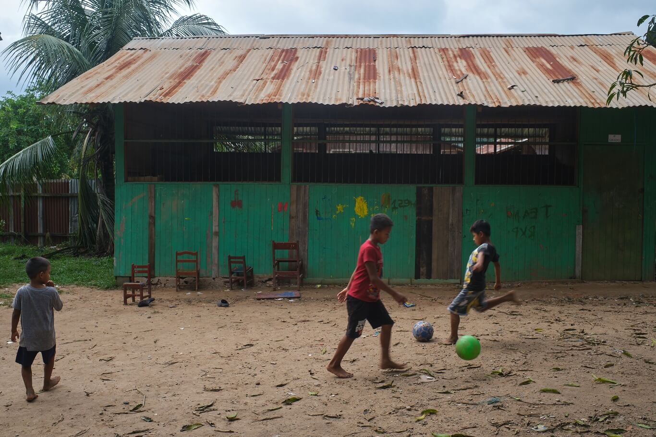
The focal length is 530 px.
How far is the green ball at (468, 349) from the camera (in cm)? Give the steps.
Edge pixels: (455, 347), (481, 347)
True size ≈ 22.2 cm
Apparent size = 481 - 455 = 26 px
Depth = focal length · true size / apparent size = 530 · 22.2 / 26 = 452.5 cm
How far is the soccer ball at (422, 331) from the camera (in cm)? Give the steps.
Edge pixels: (411, 331), (433, 331)
True size ≈ 22.9 cm
Apparent size = 433 - 411 = 22 px
Depth = focal length · true size / apparent size = 530 · 22.9 / 22 = 551.7 cm
